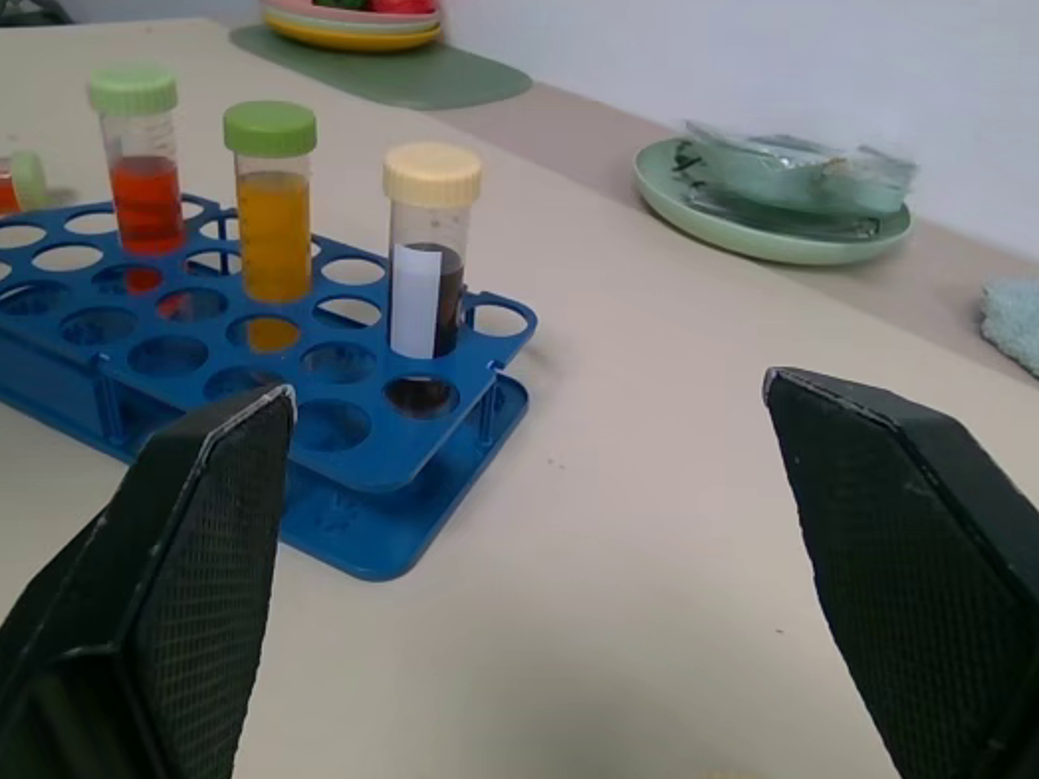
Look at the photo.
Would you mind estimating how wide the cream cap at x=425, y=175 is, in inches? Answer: 1.3 in
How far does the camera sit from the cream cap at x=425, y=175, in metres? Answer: 0.263 m
